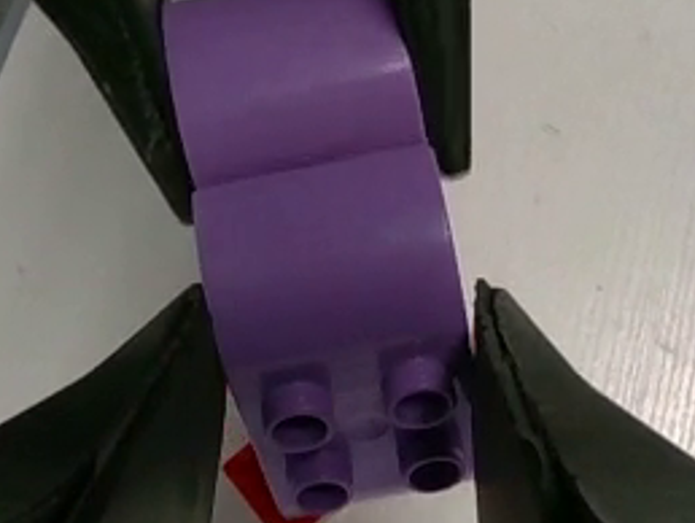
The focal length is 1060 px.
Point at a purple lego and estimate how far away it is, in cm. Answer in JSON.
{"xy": [327, 254], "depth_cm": 13.4}
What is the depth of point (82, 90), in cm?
38.7
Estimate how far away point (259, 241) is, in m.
0.14
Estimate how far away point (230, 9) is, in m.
0.14
